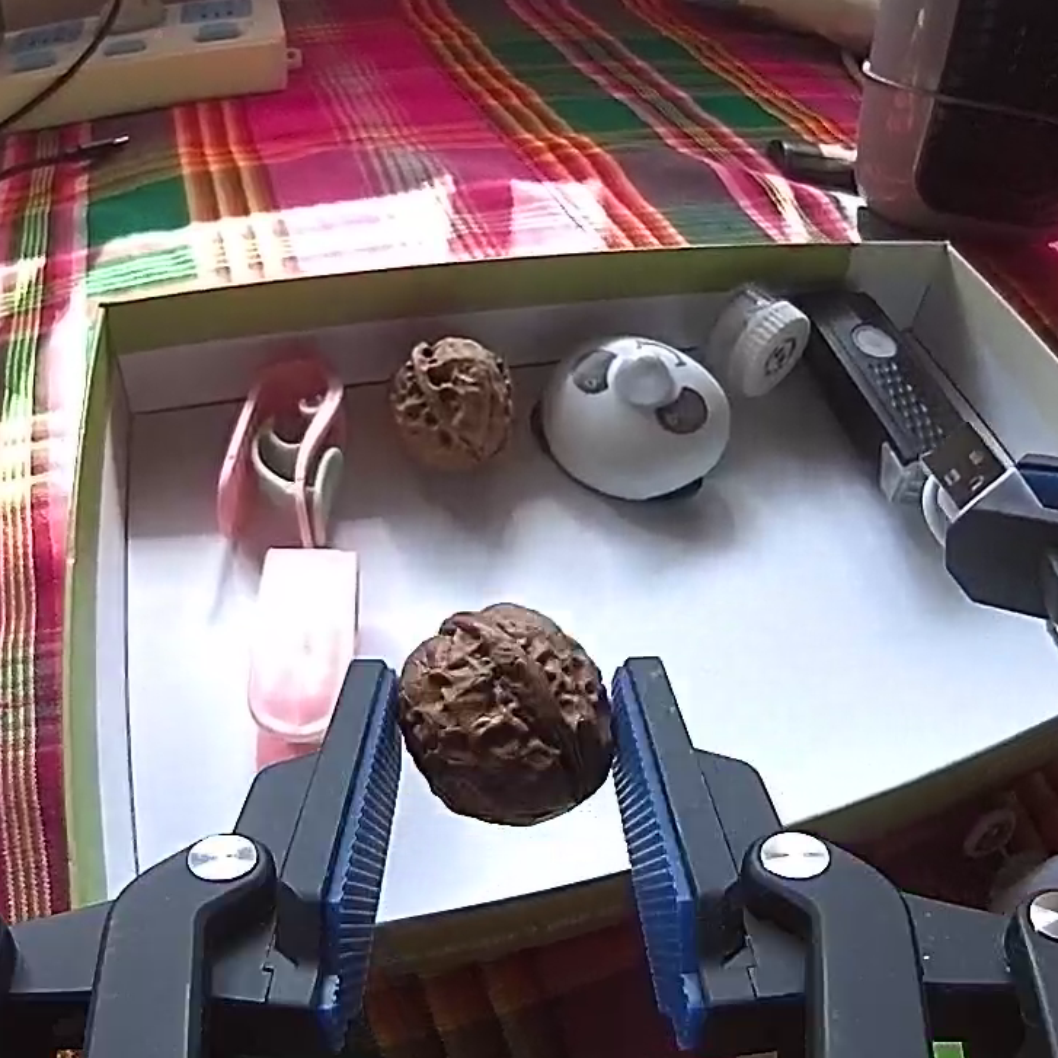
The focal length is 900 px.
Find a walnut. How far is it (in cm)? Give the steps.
Location: (507, 731)
Endpoints: (475, 611), (534, 823)
Span in the image = sqrt((534 - 475)^2 + (823 - 611)^2) = 220 px
Physical span: about 2.8 cm
Distance = focal length * physical span / span in the image = 900 * 2.8 / 220 = 11.5 cm
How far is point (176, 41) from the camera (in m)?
0.34
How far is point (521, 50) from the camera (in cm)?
41.4
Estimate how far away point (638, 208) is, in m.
0.31
